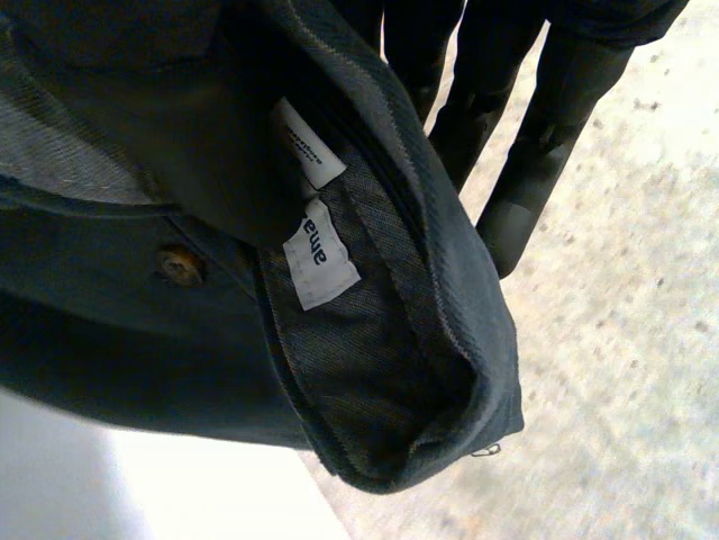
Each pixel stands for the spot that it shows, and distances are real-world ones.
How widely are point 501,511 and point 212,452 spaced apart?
12.17 inches

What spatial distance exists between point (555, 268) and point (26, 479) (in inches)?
19.26

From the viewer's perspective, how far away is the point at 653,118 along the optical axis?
498mm

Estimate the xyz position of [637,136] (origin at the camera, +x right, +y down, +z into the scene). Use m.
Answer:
(0.320, -0.147, 0.498)

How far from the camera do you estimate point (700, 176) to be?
18.84 inches

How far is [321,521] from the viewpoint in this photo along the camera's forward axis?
1.556 feet

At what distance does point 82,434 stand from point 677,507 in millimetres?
536

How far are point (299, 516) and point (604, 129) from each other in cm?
53.7

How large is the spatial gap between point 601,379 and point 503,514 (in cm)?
17.8

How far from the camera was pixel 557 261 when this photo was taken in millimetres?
496

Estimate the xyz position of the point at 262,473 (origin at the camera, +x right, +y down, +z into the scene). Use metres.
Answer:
(-0.092, 0.203, 0.434)

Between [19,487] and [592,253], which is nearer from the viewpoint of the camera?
[19,487]

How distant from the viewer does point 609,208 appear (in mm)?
493

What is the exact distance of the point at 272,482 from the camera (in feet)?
1.445

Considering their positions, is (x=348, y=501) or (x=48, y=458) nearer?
(x=48, y=458)

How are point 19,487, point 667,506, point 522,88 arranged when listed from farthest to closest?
point 522,88 → point 667,506 → point 19,487

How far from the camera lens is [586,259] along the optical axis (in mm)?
490

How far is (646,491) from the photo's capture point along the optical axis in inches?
17.51

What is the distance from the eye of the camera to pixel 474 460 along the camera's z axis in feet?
1.579

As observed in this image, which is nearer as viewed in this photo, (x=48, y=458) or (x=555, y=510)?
(x=48, y=458)

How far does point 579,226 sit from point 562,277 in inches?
2.40

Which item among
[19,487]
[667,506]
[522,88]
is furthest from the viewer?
[522,88]

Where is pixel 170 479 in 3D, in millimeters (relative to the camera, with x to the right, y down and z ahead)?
(-134, 155, 318)
